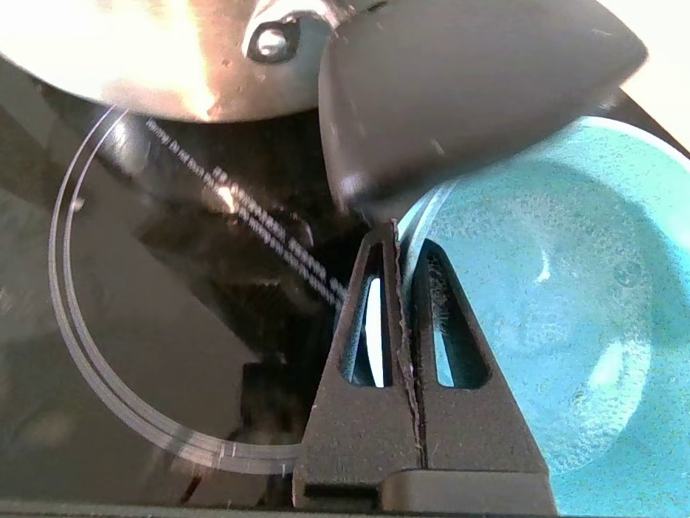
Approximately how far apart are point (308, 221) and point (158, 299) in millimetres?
70

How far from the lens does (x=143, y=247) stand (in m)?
0.194

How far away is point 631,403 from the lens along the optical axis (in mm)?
155

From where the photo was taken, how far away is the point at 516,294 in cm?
16.6

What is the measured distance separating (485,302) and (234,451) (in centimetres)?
11.2

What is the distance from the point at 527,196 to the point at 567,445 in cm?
8.4

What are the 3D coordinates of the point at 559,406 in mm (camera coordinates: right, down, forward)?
(73, 50, 161)

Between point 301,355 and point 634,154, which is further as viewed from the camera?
point 301,355

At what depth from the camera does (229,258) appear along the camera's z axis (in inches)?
7.86

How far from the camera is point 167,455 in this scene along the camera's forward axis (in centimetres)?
18.2

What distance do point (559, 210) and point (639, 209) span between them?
0.94 inches

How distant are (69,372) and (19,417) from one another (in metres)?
0.023

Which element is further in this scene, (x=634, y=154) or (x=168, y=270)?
(x=168, y=270)

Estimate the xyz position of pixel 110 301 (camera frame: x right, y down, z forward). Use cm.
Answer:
(-9.3, 1.7, 18.8)

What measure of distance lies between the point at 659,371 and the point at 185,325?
0.171 metres

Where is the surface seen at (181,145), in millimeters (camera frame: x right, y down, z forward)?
(-70, -48, 204)

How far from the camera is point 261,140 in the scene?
210mm

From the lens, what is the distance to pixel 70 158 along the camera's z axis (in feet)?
0.634

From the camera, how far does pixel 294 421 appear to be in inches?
7.53

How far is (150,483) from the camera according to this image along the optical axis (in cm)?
18.0
